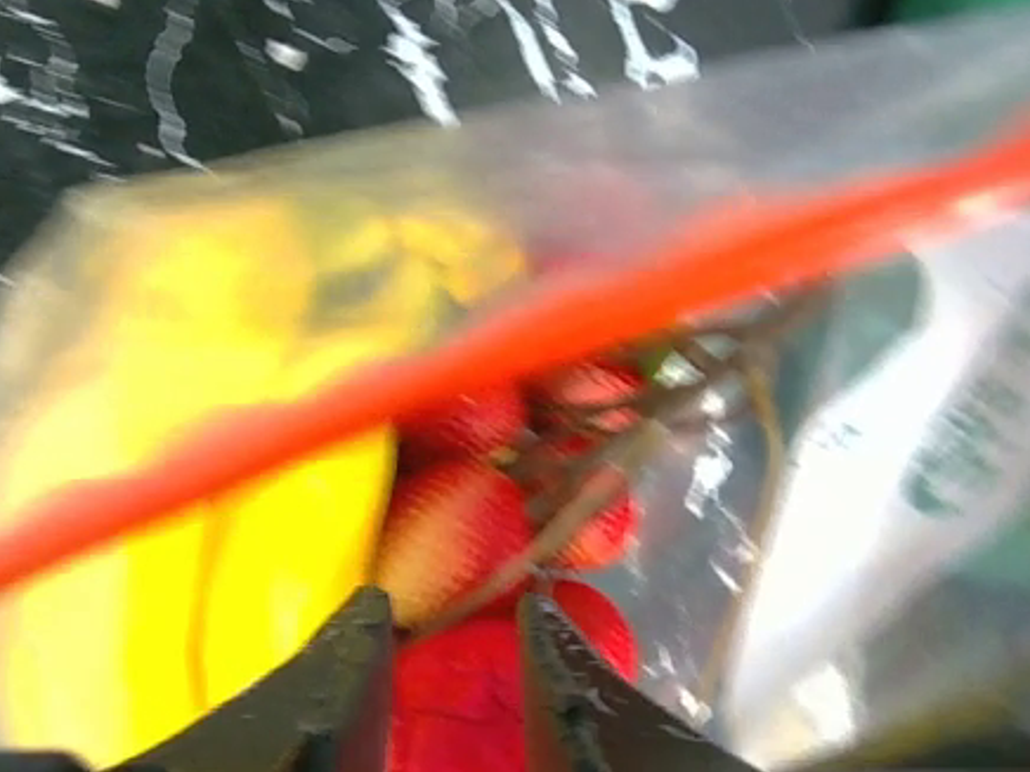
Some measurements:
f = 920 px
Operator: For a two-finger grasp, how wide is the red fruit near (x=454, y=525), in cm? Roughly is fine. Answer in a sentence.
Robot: I'd say 4 cm.
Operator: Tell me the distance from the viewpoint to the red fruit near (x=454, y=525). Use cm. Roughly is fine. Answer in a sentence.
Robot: Its depth is about 19 cm.
